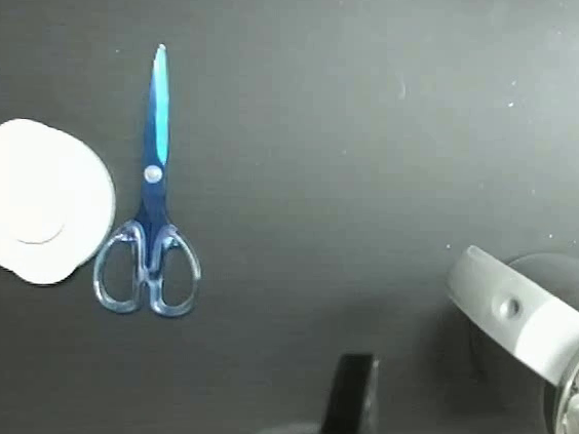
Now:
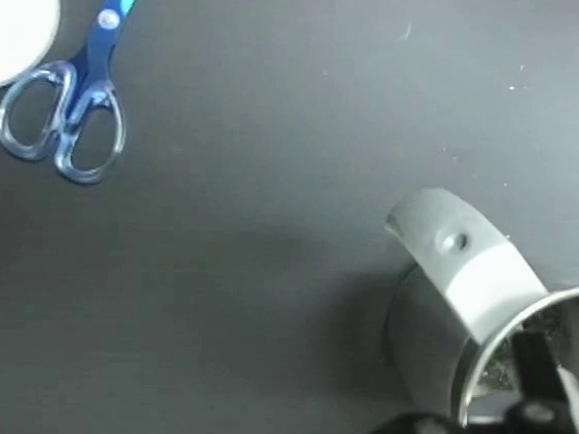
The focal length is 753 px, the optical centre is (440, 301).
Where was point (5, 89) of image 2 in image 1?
[92, 262]
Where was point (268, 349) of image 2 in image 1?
[376, 402]
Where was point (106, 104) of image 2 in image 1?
[175, 244]
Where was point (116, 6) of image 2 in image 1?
[155, 160]
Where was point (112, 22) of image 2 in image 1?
[156, 175]
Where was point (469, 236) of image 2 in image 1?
[519, 300]
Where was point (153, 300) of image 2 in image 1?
[268, 393]
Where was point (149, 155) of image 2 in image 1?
[223, 272]
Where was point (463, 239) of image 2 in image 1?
[515, 304]
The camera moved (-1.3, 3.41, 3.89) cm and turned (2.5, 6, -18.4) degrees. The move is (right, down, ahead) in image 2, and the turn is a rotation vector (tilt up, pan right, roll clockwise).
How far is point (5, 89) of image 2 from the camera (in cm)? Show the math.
Same point in image 1: (92, 262)
Lens distortion: small
With the camera's turn undone = (92, 262) rotated by (-2.5, -6, 18.4) degrees = (21, 167)
Parallax in y = 167 - 89 = 78 px
Pixels from centre = 167 - 301 = -134 px
Depth = (focal length * move down - pixels from centre * move ahead) / parallax = (753 * 3.41 - (-134) * 3.89) / 78 = (2567.73 - (-521.26)) / 78 = 3088.99 / 78 = 39.6 cm
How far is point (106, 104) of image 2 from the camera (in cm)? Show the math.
Same point in image 1: (175, 244)
Lens distortion: small
With the camera's turn undone = (175, 244) rotated by (-2.5, -6, 18.4) degrees = (114, 178)
Parallax in y = 178 - 104 = 74 px
Pixels from centre = 178 - 301 = -123 px
Depth = (focal length * move down - pixels from centre * move ahead) / parallax = (753 * 3.41 - (-123) * 3.89) / 74 = (2567.73 - (-478.47)) / 74 = 3046.2 / 74 = 41.2 cm
